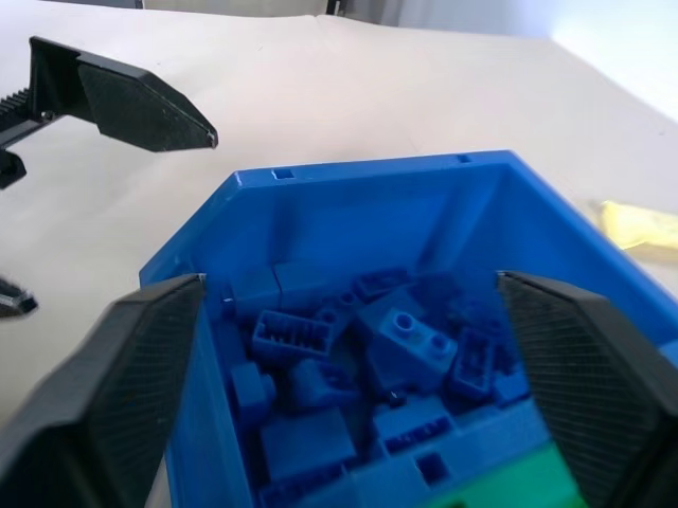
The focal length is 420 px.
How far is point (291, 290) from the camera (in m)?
0.190
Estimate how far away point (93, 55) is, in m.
0.153
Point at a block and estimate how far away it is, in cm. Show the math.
Position in the image: (302, 447)
Endpoints: (264, 455), (348, 434)
Span in pixels = √((348 - 264)² + (455 - 434)²) = 87 px
Real span ≈ 3.3 cm
Depth = focal length × real span / span in pixels = 420 × 3.3 / 87 = 15.9 cm
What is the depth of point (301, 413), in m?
0.167
